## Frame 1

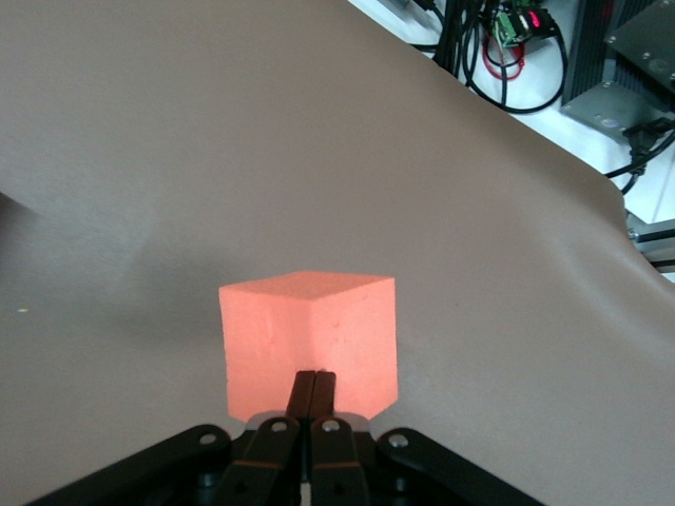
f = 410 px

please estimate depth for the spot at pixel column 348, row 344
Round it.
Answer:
17 cm
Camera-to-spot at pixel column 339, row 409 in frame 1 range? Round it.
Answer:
17 cm
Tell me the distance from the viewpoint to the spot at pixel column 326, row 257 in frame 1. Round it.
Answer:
33 cm
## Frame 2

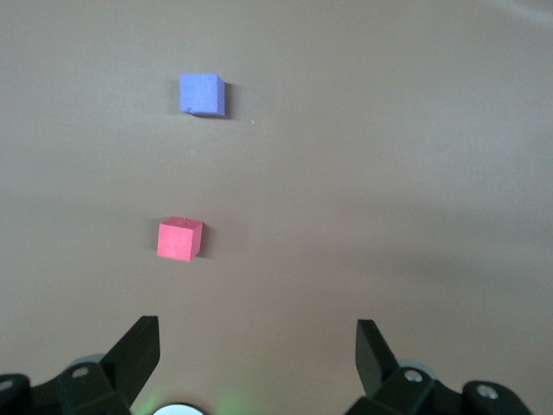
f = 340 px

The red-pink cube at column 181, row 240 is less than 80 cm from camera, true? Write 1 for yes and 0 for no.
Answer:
1
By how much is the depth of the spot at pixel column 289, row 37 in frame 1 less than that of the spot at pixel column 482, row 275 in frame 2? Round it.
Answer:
28 cm
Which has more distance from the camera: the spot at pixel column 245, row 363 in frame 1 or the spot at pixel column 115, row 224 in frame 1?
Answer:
the spot at pixel column 115, row 224 in frame 1
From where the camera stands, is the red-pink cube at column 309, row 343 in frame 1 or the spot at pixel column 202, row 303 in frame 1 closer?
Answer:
the red-pink cube at column 309, row 343 in frame 1
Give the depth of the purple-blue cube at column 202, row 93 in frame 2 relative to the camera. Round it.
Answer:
53 cm
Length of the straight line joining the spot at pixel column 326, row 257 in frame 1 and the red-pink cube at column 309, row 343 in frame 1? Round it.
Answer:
17 cm
